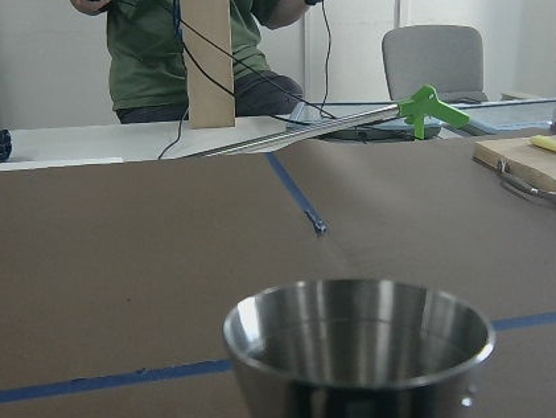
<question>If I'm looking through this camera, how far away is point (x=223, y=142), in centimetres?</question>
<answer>115.8 centimetres</answer>
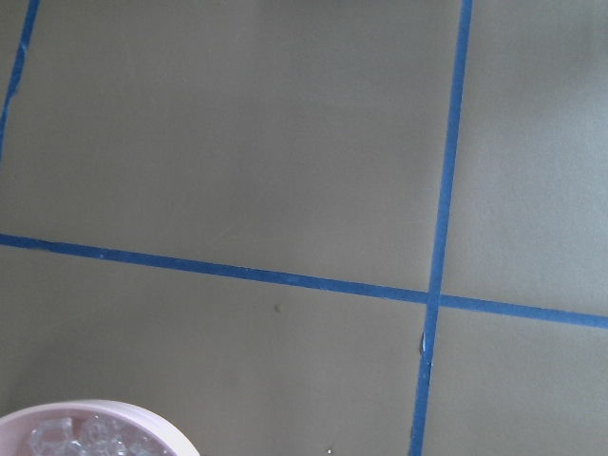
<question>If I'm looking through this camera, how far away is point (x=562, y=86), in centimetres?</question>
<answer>39.2 centimetres</answer>
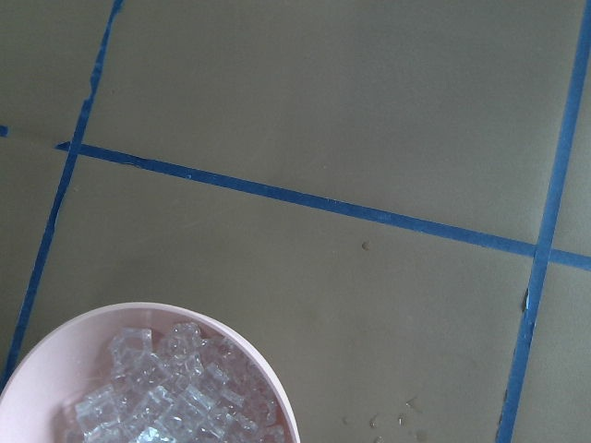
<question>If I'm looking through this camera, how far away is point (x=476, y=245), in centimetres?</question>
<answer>33.3 centimetres</answer>
